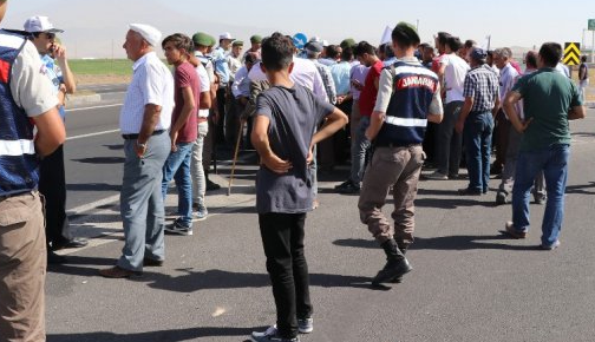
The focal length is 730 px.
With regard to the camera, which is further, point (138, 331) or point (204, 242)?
point (204, 242)

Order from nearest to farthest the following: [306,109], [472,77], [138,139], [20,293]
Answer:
1. [20,293]
2. [306,109]
3. [138,139]
4. [472,77]

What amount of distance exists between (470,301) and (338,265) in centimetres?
123

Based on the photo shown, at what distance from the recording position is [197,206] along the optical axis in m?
7.69

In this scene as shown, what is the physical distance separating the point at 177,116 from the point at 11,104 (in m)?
3.51

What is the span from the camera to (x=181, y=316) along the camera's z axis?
4.89 metres

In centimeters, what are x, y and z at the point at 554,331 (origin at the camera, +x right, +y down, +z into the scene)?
(164, 103, 469)

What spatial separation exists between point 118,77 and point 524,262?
1664 inches

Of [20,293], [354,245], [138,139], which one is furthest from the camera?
[354,245]

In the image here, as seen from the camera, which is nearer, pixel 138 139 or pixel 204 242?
pixel 138 139

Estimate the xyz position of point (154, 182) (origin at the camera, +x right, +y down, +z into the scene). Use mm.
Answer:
(-1141, 89, 5761)

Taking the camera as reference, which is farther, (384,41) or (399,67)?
(384,41)

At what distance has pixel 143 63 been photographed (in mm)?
5504

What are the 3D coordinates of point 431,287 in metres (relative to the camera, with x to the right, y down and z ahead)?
(1.02, 0.89, 5.57)

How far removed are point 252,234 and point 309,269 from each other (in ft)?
4.01

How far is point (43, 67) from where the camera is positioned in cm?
296

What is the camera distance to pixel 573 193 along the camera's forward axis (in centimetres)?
925

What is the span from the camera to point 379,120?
5.49m

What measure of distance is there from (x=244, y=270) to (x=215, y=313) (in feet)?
3.16

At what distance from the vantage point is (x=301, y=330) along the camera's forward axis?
4.62m

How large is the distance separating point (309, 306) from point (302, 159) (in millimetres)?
966

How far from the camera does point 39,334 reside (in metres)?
3.19

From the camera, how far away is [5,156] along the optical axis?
2928mm
